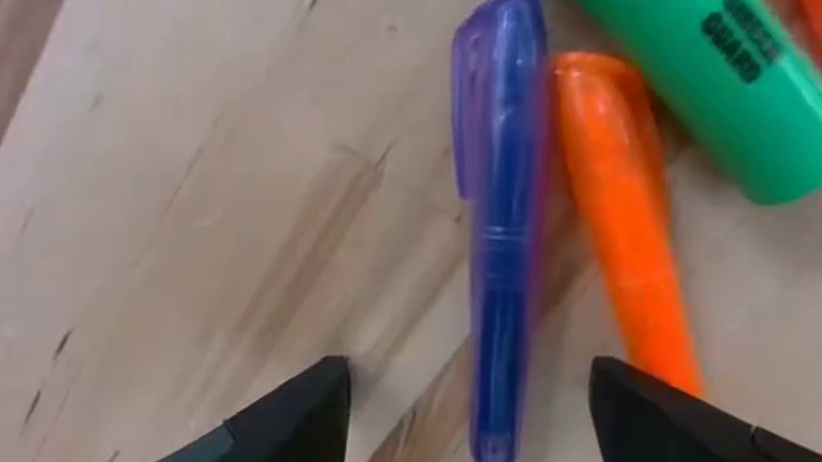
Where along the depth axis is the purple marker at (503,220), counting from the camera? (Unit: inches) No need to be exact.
The depth is 3 in.

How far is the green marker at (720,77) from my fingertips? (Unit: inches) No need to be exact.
About 3 in.

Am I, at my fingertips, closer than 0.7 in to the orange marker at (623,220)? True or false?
False

